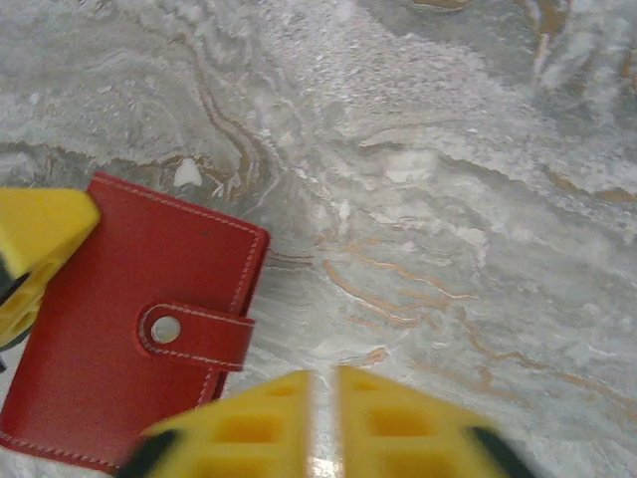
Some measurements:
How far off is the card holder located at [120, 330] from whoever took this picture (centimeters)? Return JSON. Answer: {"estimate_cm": 15.0}
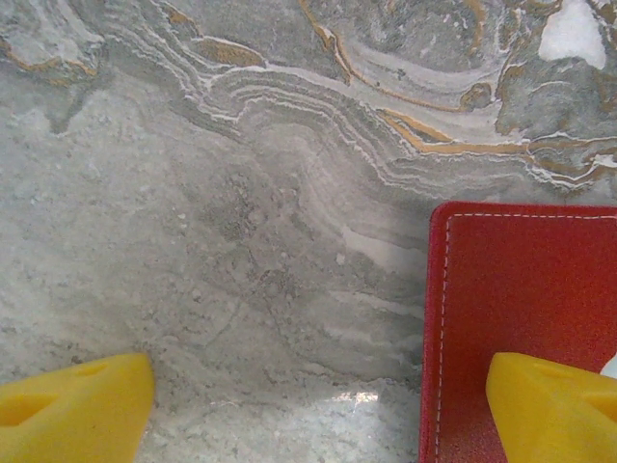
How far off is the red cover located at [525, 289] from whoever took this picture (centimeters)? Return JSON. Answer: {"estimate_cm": 9.7}
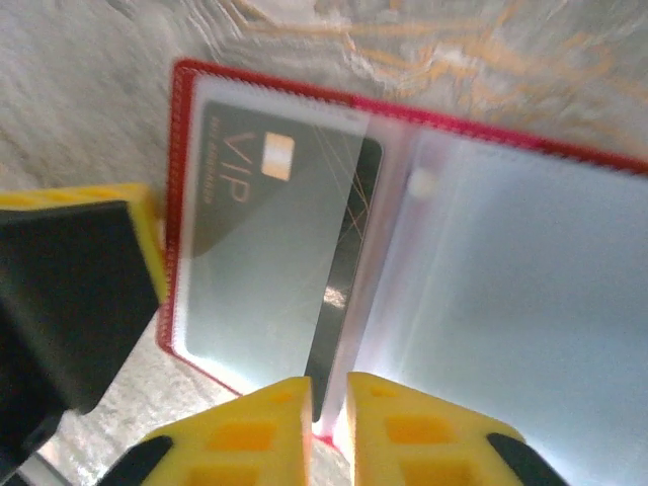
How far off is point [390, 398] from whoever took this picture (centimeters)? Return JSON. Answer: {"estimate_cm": 7.8}
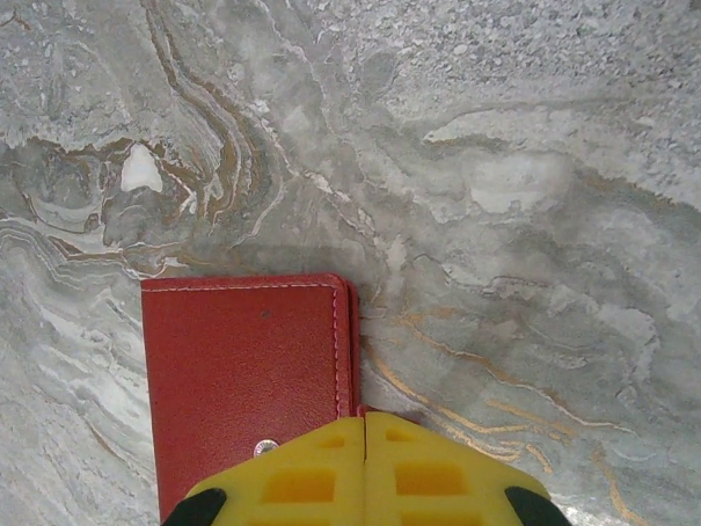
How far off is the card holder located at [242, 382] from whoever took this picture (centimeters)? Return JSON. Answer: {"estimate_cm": 13.8}
